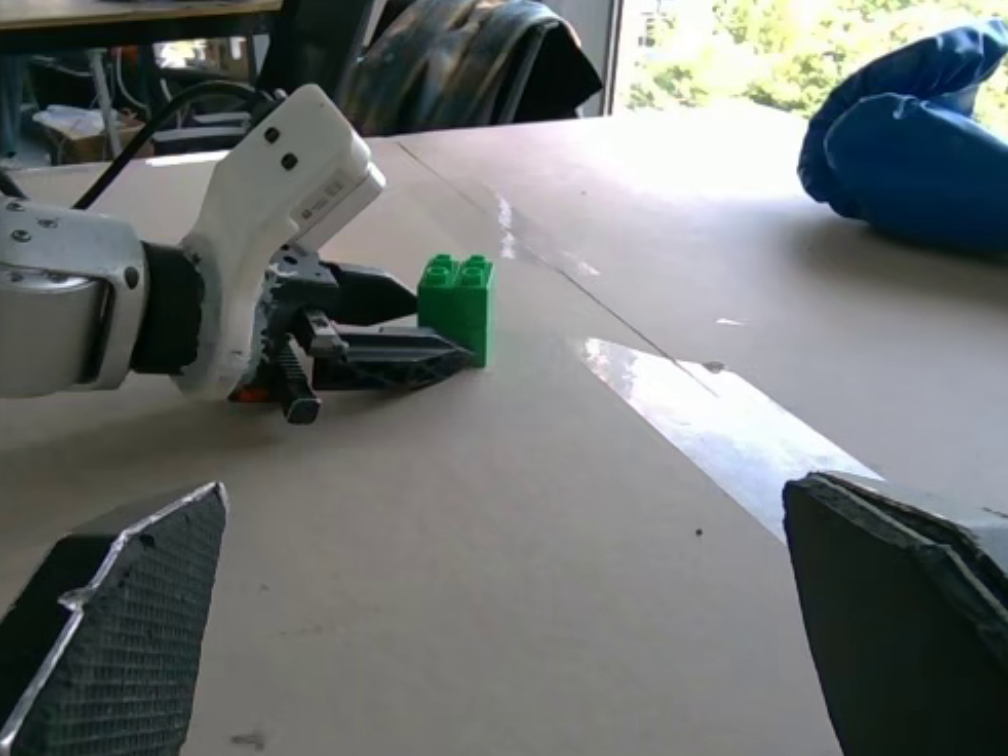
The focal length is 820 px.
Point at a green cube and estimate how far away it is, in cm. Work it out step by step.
Location: (454, 305)
Edges: (418, 307), (492, 312)
Size in the image = √((492 − 418)² + (312 − 307)²) = 74 px
Actual size ≈ 3.2 cm
Distance = focal length × actual size ÷ size in the image = 820 × 3.2 ÷ 74 = 35.5 cm
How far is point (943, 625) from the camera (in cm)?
6.8
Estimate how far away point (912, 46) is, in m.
0.485
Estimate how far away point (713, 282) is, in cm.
44.2
